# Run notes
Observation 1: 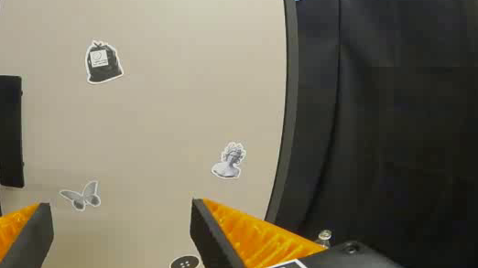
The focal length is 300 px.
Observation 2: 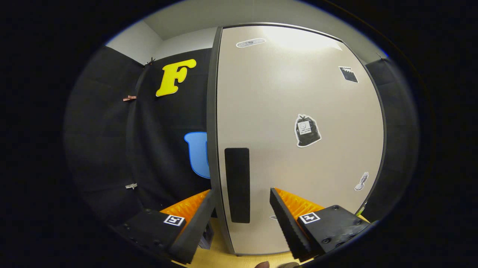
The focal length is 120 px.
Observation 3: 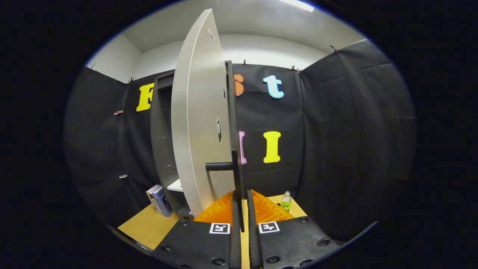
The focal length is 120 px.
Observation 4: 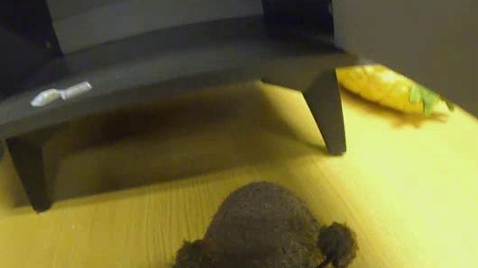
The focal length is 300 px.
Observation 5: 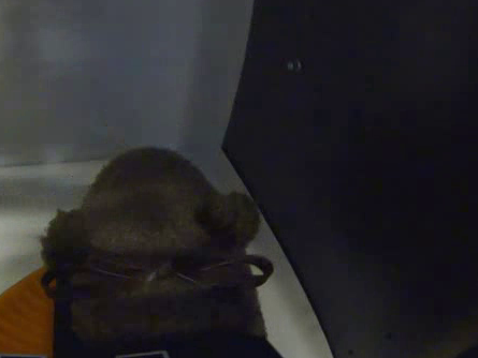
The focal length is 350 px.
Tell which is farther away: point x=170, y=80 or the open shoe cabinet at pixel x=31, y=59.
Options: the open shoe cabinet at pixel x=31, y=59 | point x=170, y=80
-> point x=170, y=80
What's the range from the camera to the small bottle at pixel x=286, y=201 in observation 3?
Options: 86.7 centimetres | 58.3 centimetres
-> 58.3 centimetres
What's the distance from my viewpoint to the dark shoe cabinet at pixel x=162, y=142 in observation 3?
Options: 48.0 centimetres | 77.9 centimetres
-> 48.0 centimetres
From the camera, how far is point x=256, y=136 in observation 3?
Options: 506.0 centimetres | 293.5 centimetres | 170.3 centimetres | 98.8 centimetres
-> 98.8 centimetres
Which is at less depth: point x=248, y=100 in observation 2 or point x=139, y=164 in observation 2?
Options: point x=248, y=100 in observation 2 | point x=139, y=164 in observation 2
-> point x=248, y=100 in observation 2
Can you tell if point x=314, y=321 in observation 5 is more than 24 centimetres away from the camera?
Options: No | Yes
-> No
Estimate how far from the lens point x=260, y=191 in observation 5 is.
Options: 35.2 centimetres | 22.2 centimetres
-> 22.2 centimetres
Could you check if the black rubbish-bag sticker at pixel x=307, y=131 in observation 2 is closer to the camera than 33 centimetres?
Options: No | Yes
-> Yes
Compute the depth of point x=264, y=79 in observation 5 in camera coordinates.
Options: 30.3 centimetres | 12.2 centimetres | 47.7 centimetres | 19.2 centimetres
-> 19.2 centimetres
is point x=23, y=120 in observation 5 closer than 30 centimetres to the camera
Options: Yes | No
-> Yes
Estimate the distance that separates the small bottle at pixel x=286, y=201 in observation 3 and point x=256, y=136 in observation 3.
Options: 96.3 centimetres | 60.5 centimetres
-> 60.5 centimetres
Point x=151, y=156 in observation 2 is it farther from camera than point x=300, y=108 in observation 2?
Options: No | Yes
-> Yes
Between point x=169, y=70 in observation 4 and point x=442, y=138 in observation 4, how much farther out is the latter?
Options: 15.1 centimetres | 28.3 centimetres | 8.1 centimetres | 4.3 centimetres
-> 8.1 centimetres
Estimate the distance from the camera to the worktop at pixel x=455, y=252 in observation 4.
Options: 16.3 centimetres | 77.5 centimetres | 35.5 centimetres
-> 16.3 centimetres
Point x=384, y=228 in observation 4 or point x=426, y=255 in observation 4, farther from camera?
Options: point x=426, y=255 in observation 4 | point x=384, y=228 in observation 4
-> point x=384, y=228 in observation 4
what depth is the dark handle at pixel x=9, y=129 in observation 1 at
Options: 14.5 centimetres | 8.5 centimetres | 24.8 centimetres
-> 24.8 centimetres
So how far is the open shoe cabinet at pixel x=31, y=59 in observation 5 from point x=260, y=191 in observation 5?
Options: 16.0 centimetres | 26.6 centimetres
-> 16.0 centimetres
